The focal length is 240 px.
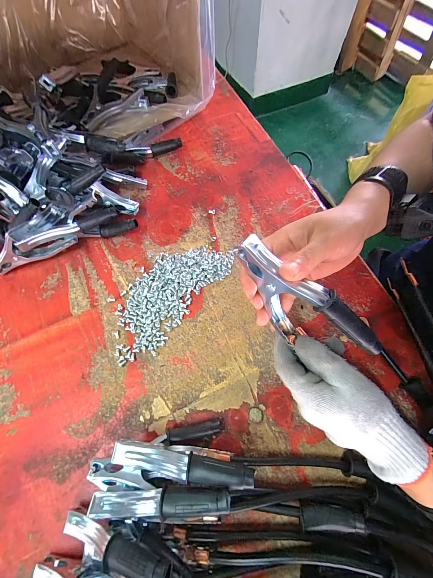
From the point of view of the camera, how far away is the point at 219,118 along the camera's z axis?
1.737 ft

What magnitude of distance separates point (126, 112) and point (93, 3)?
28.8cm

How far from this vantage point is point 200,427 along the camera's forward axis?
0.284 metres

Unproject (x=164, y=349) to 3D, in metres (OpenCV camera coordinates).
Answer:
(-0.073, 0.086, 0.337)

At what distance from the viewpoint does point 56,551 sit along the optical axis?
0.250 meters

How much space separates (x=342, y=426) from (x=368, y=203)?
0.688 feet

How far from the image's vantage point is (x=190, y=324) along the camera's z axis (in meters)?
0.351

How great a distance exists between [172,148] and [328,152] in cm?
148.3

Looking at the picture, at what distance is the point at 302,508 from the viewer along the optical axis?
246mm

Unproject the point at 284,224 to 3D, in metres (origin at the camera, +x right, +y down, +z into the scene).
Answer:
(0.115, -0.109, 0.419)

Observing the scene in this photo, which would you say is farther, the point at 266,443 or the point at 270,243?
the point at 266,443

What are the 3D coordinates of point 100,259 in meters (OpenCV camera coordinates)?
(-0.190, -0.046, 0.399)

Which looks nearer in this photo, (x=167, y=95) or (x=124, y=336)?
(x=124, y=336)

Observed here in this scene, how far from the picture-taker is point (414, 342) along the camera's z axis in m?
0.329

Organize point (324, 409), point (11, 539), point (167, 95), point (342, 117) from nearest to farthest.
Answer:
point (324, 409)
point (11, 539)
point (167, 95)
point (342, 117)

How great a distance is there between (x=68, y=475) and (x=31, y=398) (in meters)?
0.110

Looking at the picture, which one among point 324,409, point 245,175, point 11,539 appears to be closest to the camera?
point 324,409

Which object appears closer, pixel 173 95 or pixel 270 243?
pixel 270 243

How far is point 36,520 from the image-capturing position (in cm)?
26.4

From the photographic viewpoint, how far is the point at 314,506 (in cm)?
24.7

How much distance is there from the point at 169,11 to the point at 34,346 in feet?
1.929

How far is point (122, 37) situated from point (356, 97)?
185.5 centimetres

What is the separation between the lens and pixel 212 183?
0.460 meters
